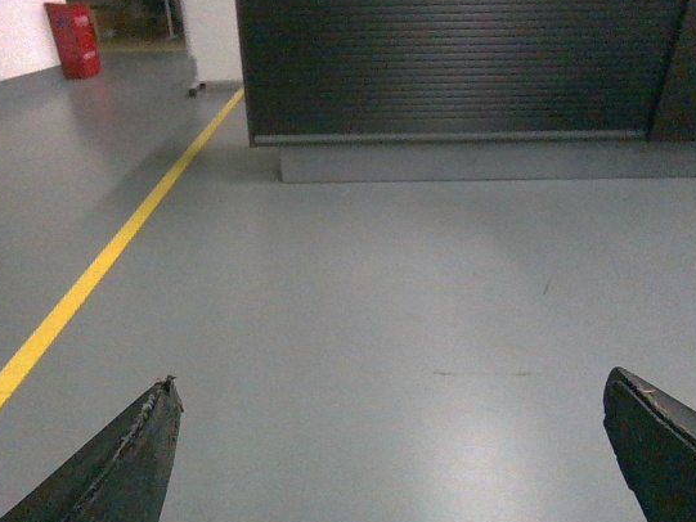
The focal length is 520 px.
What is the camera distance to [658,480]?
0.082m

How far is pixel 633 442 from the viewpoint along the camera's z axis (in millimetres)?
88

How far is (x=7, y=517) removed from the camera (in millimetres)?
66

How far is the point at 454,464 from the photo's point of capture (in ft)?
2.585

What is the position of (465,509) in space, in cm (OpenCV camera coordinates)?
(16.6, 35.5, 72.2)

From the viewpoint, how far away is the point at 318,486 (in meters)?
0.758

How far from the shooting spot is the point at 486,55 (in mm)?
1664

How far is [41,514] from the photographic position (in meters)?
0.066

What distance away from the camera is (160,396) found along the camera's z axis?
0.090 meters

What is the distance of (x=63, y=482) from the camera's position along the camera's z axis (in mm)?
71

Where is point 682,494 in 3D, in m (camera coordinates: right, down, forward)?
(0.051, 0.036, 0.077)
